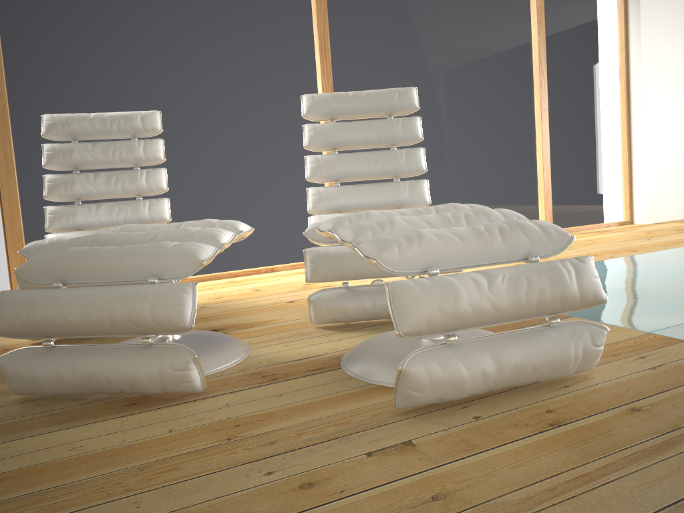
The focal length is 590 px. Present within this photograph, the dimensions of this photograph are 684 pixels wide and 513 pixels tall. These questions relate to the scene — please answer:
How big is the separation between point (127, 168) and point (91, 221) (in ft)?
2.20

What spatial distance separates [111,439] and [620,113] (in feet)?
16.4

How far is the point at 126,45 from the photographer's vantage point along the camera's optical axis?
11.0ft

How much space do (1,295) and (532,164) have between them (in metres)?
4.00

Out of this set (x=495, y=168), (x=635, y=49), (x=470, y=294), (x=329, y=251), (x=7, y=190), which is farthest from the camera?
(x=635, y=49)

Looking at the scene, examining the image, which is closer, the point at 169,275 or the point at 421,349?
the point at 421,349

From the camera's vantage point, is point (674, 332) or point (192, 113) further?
point (192, 113)

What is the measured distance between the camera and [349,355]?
173 centimetres

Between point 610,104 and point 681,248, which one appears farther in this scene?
point 610,104

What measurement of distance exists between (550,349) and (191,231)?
3.43 feet

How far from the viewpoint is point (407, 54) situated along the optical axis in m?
4.14

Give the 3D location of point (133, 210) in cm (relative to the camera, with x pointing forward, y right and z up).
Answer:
(283, -100, 14)

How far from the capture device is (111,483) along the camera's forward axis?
1093 millimetres

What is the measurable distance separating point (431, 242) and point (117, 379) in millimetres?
856

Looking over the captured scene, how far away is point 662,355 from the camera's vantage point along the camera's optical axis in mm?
1596

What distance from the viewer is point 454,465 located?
3.51 feet

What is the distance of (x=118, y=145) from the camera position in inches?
114

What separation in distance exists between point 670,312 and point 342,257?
3.76ft

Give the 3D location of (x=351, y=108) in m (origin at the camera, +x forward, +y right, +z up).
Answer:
(2.82, 0.05, 0.62)

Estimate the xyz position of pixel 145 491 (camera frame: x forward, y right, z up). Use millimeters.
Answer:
(1056, -351, -451)

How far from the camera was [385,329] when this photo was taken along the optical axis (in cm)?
209

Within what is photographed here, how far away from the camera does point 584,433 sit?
3.81ft

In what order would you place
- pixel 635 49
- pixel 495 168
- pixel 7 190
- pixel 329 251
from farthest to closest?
pixel 635 49 → pixel 495 168 → pixel 7 190 → pixel 329 251
